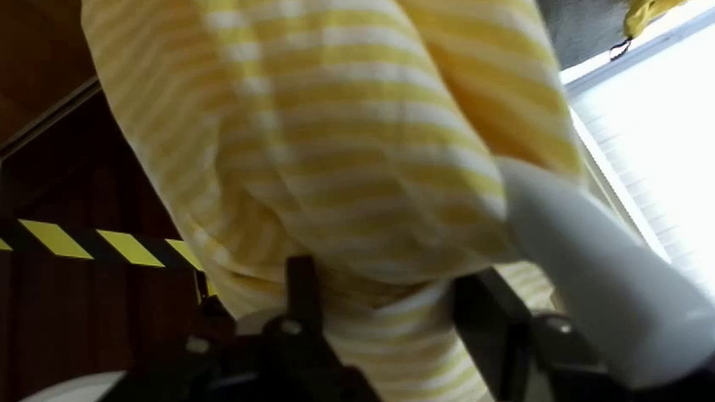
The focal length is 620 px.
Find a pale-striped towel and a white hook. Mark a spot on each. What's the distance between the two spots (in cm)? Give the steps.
Pale-striped towel: pixel (323, 82), depth ≈ 13.4 cm
White hook: pixel (612, 277), depth ≈ 9.8 cm
Difference across the image ≈ 5.8 cm
Depth difference = 13.4 − 9.8 = 3.6 cm
Straight-line distance = √(difference across the image² + depth difference²) = √(5.8² + 3.6²) = 6.8 cm
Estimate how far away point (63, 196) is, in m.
1.638
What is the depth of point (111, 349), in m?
1.311
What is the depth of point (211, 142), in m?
0.161
